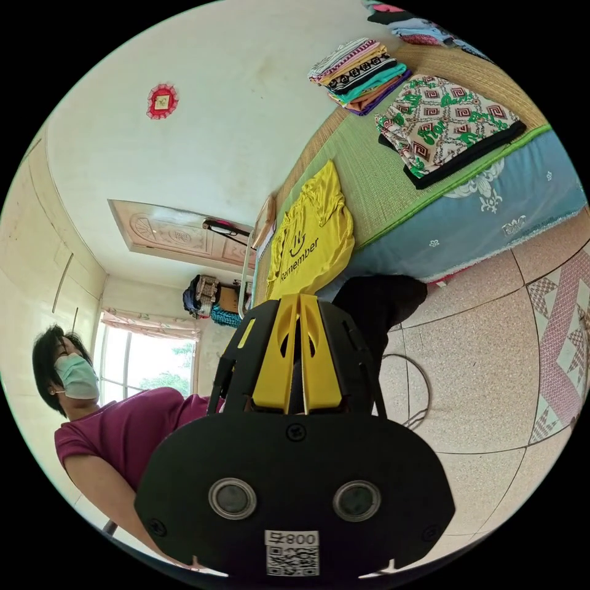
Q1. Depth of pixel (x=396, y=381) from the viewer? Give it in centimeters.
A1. Approximately 81 cm.

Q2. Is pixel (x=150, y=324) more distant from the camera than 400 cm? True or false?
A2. False.

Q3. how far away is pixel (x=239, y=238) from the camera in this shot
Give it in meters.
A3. Approximately 1.93 m.

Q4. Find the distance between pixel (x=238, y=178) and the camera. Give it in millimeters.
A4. Approximately 1239 mm.

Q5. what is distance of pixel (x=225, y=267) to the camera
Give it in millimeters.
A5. Approximately 2742 mm.

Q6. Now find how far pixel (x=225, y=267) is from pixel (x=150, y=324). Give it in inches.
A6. Approximately 79 in.

